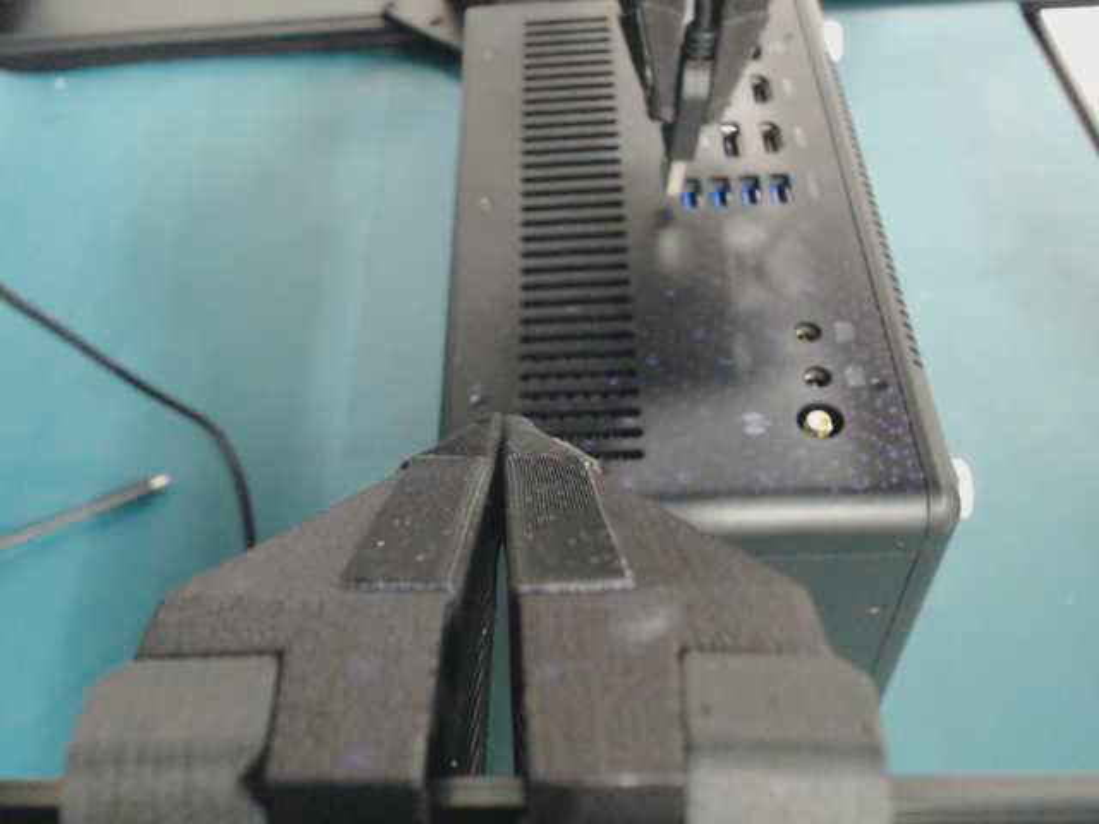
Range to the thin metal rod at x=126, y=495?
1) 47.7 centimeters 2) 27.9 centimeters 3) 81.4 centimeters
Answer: 1
